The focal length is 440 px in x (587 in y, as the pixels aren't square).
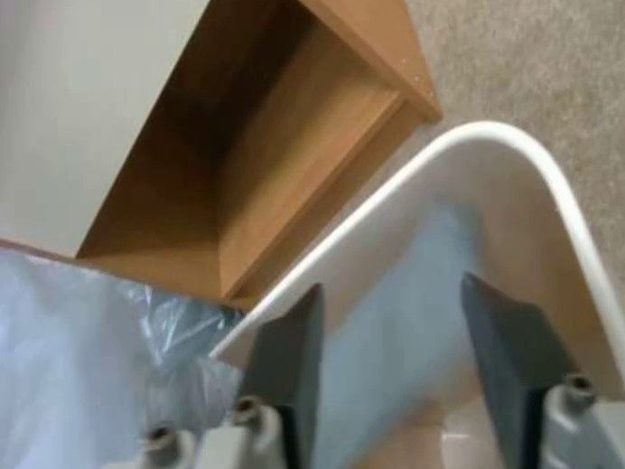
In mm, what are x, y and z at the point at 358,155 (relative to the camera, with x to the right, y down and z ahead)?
(65, -82, 621)

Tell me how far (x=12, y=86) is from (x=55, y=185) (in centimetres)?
10.3

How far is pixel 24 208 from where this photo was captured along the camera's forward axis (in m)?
0.520

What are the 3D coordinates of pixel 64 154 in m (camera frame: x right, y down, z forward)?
(-0.255, -0.061, 0.491)

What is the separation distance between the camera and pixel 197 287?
0.689 m

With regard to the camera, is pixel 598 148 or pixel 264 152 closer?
pixel 598 148

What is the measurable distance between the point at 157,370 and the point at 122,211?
222mm

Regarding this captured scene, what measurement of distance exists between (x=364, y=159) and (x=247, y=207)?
20.6cm

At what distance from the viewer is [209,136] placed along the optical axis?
2.776 ft

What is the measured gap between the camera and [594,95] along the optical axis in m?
0.421

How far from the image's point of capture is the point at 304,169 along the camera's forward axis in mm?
632

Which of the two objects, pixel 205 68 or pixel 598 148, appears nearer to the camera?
pixel 598 148

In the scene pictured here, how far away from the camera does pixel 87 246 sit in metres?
0.598

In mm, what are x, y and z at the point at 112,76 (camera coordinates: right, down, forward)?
(-188, -112, 448)

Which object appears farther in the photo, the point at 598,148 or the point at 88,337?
the point at 88,337

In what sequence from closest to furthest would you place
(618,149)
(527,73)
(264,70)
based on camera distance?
(618,149) < (527,73) < (264,70)

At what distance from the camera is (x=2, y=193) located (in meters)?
0.501

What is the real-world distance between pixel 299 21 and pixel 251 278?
0.313m

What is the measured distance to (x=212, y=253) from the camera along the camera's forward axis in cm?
73.8

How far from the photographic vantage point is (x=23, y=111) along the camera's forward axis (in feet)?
1.470

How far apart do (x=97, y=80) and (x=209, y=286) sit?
0.316 meters

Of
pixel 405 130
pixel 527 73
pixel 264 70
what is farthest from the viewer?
pixel 264 70

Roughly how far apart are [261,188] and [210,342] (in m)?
0.207
